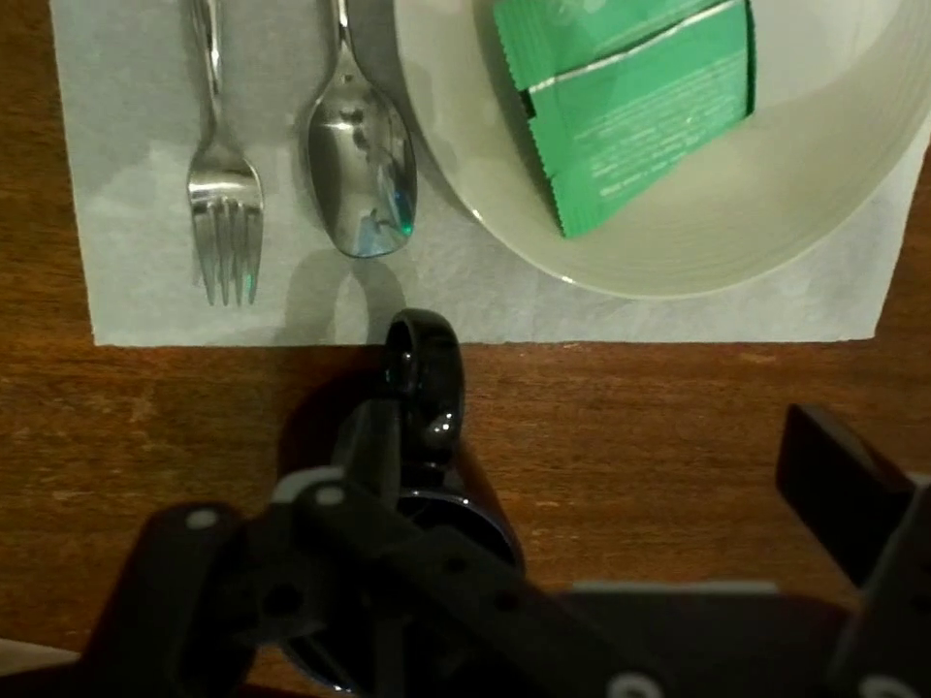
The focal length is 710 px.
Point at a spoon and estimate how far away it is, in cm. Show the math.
Location: (359, 146)
Opposite edges: (308, 135), (403, 121)
Span in pixels = sqrt((403 - 308)^2 + (135 - 121)^2) = 96 px
Physical span: about 3.3 cm
Distance = focal length * physical span / span in pixels = 710 * 3.3 / 96 = 24.4 cm
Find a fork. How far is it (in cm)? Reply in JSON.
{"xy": [226, 187], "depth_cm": 25.5}
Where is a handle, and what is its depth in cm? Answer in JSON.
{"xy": [208, 40], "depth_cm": 23.8}
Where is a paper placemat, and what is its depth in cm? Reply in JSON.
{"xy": [334, 297], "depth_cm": 28.4}
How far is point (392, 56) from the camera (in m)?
0.254
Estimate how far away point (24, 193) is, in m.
0.249
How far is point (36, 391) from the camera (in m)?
0.274
